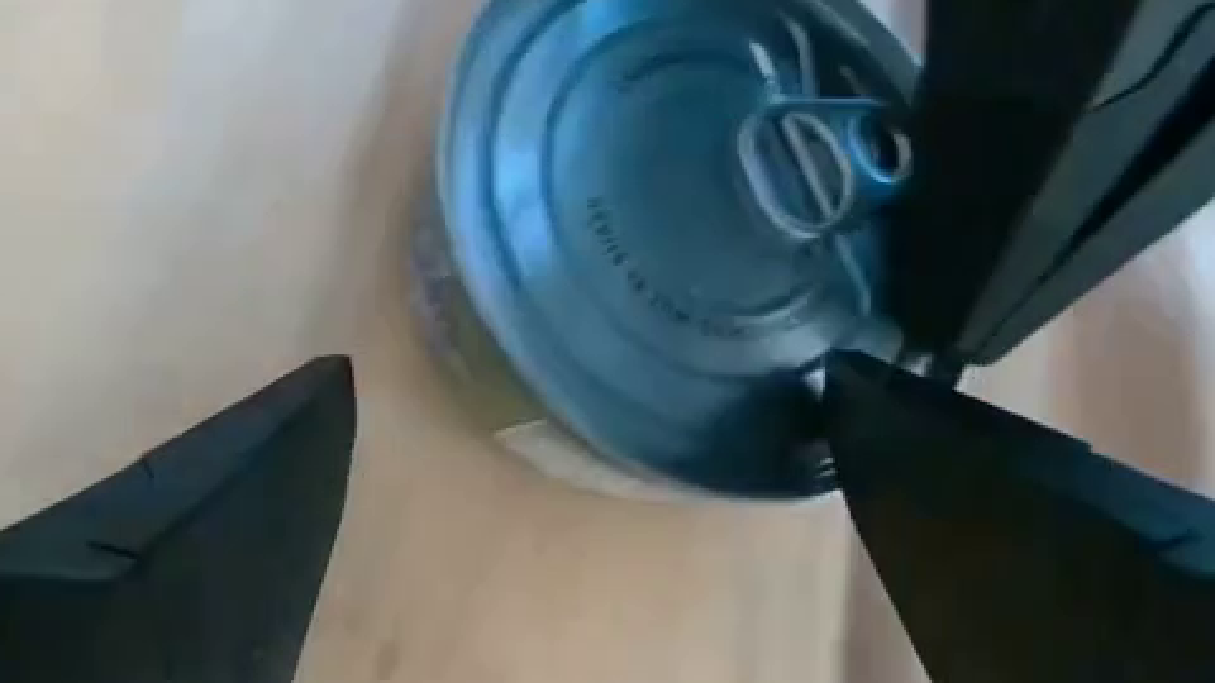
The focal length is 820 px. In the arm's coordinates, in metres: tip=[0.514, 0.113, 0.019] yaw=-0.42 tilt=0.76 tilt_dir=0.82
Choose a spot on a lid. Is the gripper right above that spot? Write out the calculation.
Lid: pixel (666, 309)
Spot straight below the gripper: (602, 384)
Error right in the image ~ 0.006 m
Error up in the image ~ 0.008 m
Image right, in the arm's axes = (cos(yaw), sin(yaw)) = (cos(-0.42), sin(-0.42)) = (0.913, -0.408)
Image up, in the arm's axes = (-sin(yaw), cos(yaw)) = (0.408, 0.913)
Move = error right * image right + error up * image up = 0.006 * (0.913, -0.408) + 0.008 * (0.408, 0.913) = (0.009, 0.005) m
New position = tip + move = (0.514, 0.113) + (0.009, 0.005) = (0.523, 0.118) m
Length of the move = sqrt(0.009**2 + 0.005**2) = 0.010 m
Lined up (within 0.02 m)? 0.010 < 0.02, so yes
